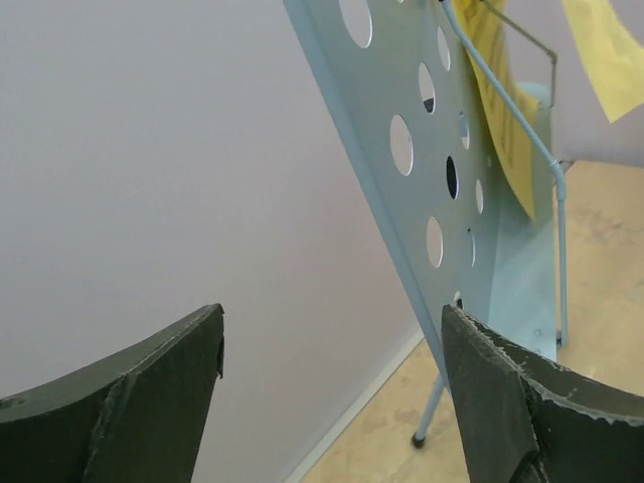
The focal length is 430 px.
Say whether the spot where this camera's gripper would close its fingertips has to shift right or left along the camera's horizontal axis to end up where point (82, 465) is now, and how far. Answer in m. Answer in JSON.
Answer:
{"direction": "left", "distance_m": 0.042}

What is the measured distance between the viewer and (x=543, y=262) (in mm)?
263

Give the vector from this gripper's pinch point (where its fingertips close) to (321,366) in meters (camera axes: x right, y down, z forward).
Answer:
(-0.003, 0.181, 0.563)

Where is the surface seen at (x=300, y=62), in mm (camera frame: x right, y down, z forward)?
(-27, -231, 564)

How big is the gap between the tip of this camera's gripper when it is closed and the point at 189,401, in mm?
52

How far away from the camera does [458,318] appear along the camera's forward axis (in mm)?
127

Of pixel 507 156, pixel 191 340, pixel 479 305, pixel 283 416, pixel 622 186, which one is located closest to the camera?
pixel 191 340

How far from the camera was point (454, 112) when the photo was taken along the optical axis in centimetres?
22.0

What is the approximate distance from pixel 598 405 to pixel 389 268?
68.6cm

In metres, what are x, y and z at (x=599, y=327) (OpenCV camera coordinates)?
(0.441, 0.137, 0.651)

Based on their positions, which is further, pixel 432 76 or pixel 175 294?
pixel 175 294

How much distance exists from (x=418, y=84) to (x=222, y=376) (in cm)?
52.7

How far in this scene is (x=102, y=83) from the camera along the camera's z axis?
44.9 cm

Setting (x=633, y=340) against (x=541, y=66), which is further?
(x=541, y=66)

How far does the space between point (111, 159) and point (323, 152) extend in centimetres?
27.1

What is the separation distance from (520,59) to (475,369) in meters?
0.881

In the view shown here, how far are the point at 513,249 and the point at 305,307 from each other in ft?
1.395

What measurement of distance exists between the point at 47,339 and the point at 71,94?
255mm

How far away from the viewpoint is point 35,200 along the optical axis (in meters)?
0.438

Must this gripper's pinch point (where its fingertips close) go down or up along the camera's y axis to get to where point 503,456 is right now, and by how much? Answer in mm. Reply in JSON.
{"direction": "down", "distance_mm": 20}

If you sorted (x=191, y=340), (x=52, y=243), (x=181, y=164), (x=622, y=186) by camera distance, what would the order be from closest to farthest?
(x=191, y=340) < (x=52, y=243) < (x=181, y=164) < (x=622, y=186)

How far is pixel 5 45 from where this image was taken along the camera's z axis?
1.300 feet

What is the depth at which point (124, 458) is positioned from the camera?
0.282 ft

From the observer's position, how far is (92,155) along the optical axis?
0.457m

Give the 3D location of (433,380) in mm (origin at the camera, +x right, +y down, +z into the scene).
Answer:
(190, 237, 719)

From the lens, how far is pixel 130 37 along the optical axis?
1.487ft

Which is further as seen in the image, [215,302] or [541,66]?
[541,66]
